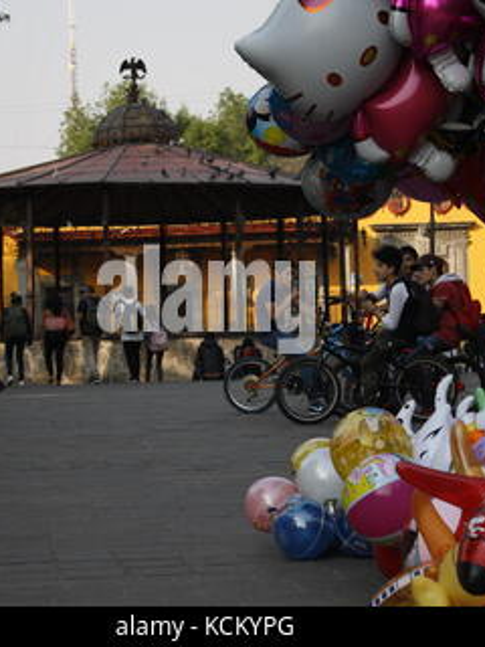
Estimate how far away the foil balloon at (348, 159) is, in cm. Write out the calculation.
Endpoints: (311, 157), (388, 170)
Real size: about 36.4 cm
Size in pixels = sqrt((388 - 311)^2 + (170 - 157)^2) = 78 px
Focal length: about 1310 px
Distance from the camera = focal length * real size / size in pixels = 1310 * 36.4 / 78 = 611.3 cm
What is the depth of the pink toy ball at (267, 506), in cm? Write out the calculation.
Endpoints: (287, 477), (250, 524)
Real size: about 27.7 cm
Size in pixels = sqrt((287 - 250)^2 + (524 - 477)^2) = 60 px
Distance from the camera = focal length * real size / size in pixels = 1310 * 27.7 / 60 = 604.8 cm
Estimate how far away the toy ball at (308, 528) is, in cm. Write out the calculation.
Endpoints: (271, 529), (334, 529)
Real size: about 27.4 cm
Size in pixels = 334 - 271 = 63 px
Distance from the camera = focal length * real size / size in pixels = 1310 * 27.4 / 63 = 569.7 cm
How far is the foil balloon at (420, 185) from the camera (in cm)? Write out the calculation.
Endpoints: (401, 175), (449, 200)
Real size: about 26.5 cm
Size in pixels = sqrt((449 - 401)^2 + (200 - 175)^2) = 54 px
Distance from the camera = focal length * real size / size in pixels = 1310 * 26.5 / 54 = 642.9 cm
